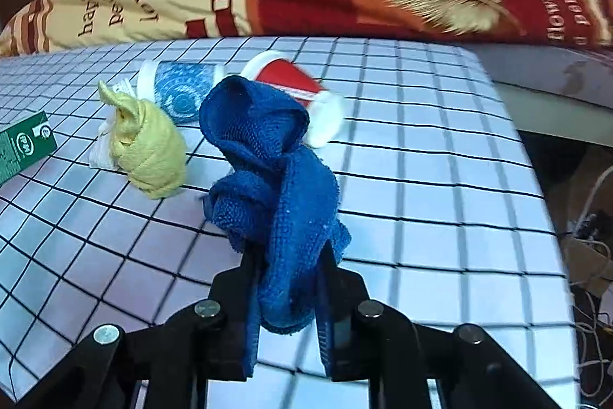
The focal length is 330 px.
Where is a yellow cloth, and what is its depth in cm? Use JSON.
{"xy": [147, 145], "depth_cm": 23.4}
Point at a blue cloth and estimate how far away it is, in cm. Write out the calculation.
Position in the image: (252, 136)
Opposite edges: (215, 224), (332, 173)
Size in pixels = √((332 - 215)² + (224 - 173)²) = 128 px
Actual size ≈ 4.6 cm
Depth = focal length × actual size / size in pixels = 330 × 4.6 / 128 = 11.9 cm
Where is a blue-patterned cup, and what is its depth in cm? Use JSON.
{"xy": [177, 87], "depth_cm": 29.7}
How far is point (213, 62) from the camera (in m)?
0.445
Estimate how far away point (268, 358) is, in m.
0.156
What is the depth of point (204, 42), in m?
0.511
